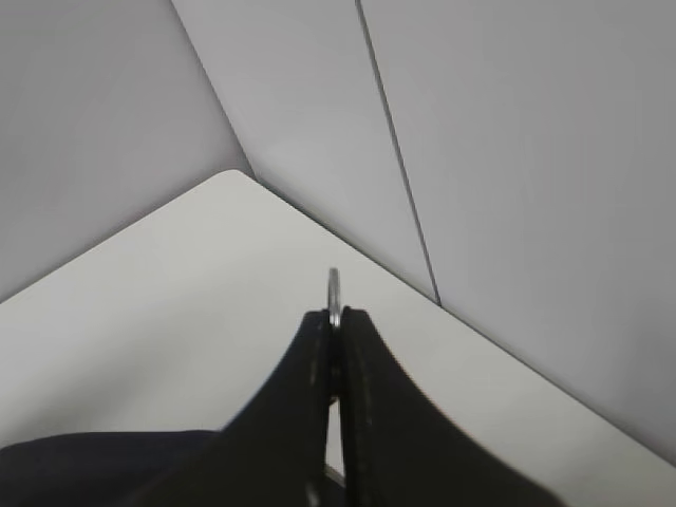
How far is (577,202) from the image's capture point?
0.694 ft

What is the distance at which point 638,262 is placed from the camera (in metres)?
0.202

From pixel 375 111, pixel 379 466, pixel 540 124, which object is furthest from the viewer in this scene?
pixel 375 111

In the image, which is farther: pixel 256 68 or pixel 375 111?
pixel 256 68

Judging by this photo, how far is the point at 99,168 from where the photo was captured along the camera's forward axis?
2.070 ft

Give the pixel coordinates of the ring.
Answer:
(334, 290)

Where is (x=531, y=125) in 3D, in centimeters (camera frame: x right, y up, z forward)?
(7.7, 4.4, 20.9)

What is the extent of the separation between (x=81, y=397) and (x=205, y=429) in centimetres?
14.7

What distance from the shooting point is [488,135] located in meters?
0.236

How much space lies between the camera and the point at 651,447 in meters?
0.270

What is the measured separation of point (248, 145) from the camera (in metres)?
0.665

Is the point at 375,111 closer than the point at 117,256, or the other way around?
the point at 375,111

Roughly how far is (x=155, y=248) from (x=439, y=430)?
1.913 feet

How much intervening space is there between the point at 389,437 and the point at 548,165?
6.81 inches

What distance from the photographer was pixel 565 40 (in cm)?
17.4

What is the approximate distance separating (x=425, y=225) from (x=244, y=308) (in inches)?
7.97

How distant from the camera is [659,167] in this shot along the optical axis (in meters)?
0.171

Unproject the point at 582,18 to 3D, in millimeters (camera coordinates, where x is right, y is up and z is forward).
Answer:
(76, 68, 164)
